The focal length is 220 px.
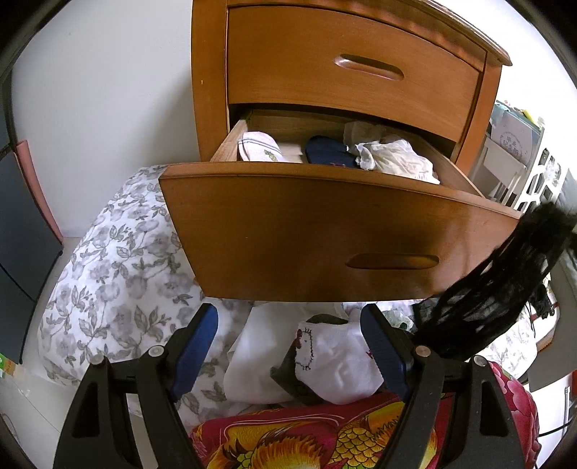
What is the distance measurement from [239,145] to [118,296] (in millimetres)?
355

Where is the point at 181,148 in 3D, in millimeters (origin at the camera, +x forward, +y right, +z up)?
(647, -368, 347)

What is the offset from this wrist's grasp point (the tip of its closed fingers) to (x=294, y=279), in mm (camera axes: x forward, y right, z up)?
(68, 7, 7)

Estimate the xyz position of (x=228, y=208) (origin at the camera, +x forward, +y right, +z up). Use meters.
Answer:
(0.140, -0.039, 0.026)

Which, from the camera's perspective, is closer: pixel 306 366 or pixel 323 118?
pixel 306 366

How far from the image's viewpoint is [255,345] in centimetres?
26.6

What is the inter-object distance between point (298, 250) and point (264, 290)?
6.6 centimetres

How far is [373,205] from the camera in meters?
0.14

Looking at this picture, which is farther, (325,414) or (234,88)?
(234,88)

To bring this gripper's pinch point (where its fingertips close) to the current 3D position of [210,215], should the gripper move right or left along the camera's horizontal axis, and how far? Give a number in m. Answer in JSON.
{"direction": "left", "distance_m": 0.052}

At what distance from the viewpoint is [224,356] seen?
0.956 feet

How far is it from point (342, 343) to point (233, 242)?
0.13 m

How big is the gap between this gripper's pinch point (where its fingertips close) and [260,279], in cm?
7.3

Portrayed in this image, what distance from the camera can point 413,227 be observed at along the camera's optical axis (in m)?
0.15

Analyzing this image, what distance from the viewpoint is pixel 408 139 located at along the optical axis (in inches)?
14.42

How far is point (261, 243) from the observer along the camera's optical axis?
0.17 m

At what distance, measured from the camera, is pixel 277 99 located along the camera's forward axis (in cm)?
24.5

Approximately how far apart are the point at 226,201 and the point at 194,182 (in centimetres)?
2.4

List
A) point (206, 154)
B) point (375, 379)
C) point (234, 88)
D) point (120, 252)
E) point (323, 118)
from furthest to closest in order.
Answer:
point (120, 252) → point (323, 118) → point (206, 154) → point (234, 88) → point (375, 379)

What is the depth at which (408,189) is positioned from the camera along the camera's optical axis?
0.13 m

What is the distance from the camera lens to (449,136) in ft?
0.84

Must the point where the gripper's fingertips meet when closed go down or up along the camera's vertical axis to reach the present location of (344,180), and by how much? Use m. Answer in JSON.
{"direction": "up", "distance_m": 0.075}

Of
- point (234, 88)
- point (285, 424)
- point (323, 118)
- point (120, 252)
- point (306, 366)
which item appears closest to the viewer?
point (285, 424)

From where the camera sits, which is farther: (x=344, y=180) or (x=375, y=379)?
(x=375, y=379)

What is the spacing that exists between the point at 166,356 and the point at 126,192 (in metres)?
0.71

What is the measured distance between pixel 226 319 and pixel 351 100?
0.37m

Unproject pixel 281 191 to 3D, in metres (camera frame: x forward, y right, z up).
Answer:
(0.131, -0.004, 0.035)
